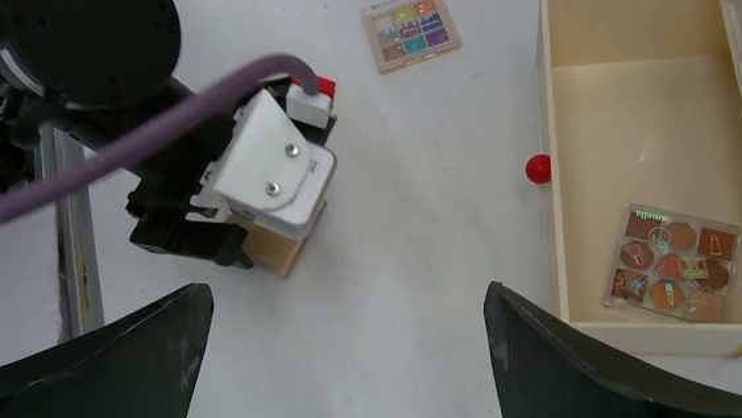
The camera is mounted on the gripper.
(1) If a sideways scanning beam hits the palette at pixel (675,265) after the red knob, is it travelling toward the left or right?
Options: left | right
Solution: right
(2) If the gripper drifted off the palette and ended up over the red knob, which way did it drift, right or left?
Options: left | right
Solution: left
